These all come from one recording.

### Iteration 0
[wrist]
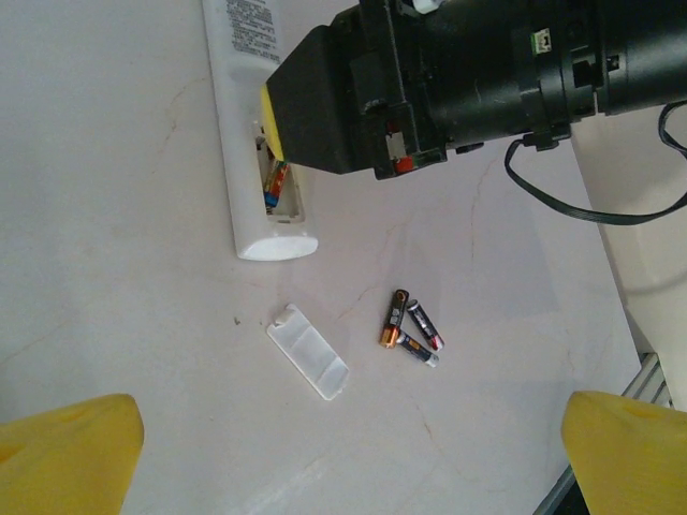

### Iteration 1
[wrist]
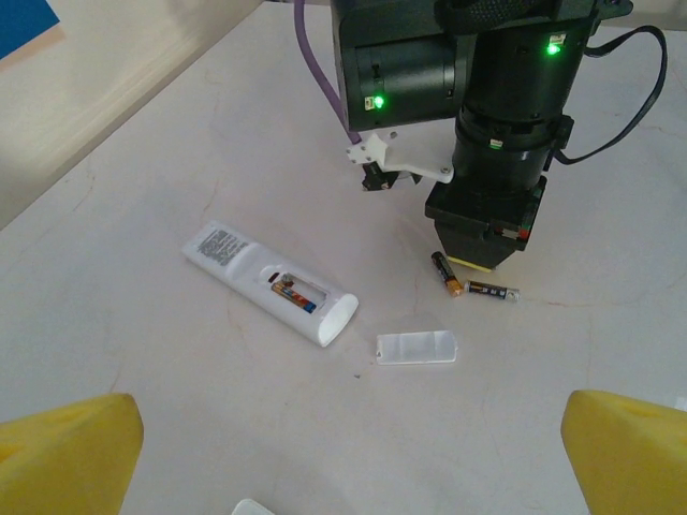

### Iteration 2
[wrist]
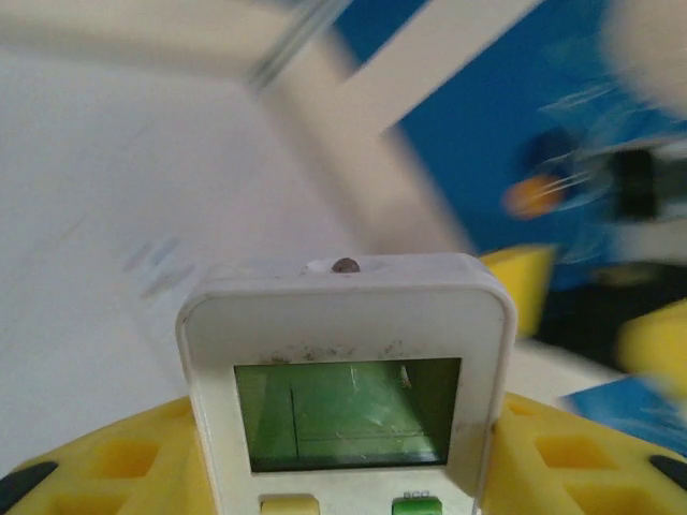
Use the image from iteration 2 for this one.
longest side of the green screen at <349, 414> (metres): 0.037
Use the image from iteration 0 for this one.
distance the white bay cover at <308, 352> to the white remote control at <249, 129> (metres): 0.134
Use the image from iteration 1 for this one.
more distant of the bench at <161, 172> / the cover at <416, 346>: bench
